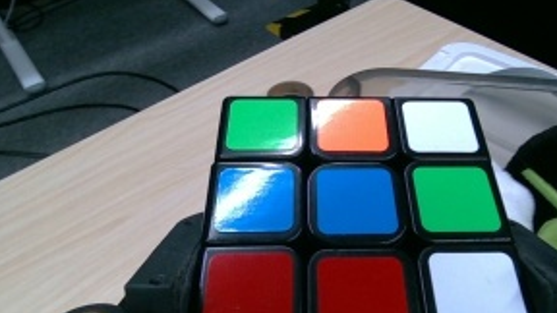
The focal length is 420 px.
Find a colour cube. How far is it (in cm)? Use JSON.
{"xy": [362, 296], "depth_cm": 7.3}
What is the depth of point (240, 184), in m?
0.086
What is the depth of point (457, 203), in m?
0.083
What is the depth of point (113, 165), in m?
0.384
